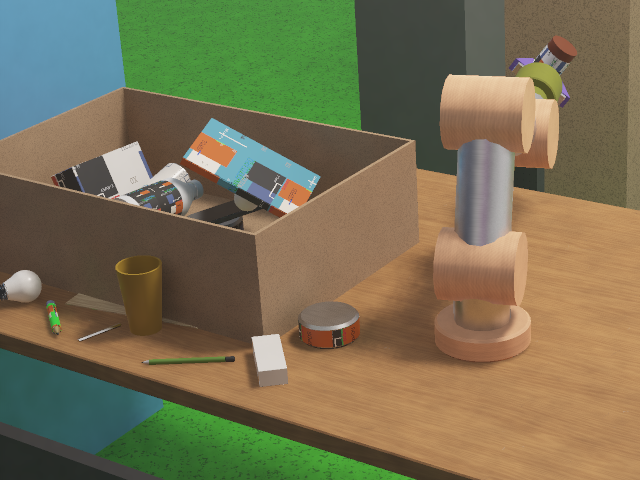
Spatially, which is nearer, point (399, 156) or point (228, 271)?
point (228, 271)

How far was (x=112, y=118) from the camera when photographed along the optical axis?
2.703 metres

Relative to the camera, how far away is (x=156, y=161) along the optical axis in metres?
2.729

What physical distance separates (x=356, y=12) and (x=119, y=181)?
44.93 inches

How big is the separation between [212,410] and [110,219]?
36.1 cm

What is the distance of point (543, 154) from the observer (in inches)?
87.33

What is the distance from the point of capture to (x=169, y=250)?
220.5cm

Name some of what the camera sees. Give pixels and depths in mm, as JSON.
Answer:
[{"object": "book", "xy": [249, 169], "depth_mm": 2385}, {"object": "block", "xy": [269, 360], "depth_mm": 2080}]

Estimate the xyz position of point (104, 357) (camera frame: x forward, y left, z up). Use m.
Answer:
(2.167, 0.298, -0.163)

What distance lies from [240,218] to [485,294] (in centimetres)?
56.3

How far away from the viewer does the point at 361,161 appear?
2.457 metres

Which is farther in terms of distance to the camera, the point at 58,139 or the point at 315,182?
the point at 58,139

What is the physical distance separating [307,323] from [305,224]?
0.142 metres

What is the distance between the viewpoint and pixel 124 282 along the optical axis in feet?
7.163

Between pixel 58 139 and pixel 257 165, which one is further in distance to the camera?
pixel 58 139

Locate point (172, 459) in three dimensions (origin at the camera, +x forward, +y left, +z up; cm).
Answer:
(319.9, 30.1, -44.8)

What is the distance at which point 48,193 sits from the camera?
2.315 m

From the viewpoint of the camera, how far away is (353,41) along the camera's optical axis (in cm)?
579.0
